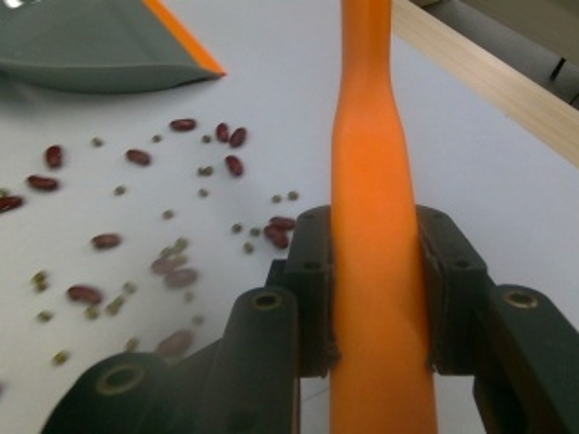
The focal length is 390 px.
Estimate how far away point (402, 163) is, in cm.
9.2
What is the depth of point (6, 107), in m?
0.244
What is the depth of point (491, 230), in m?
0.231
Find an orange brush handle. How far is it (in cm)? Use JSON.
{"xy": [382, 395], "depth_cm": 7.5}
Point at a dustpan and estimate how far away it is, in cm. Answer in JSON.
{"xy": [78, 46], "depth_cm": 28.7}
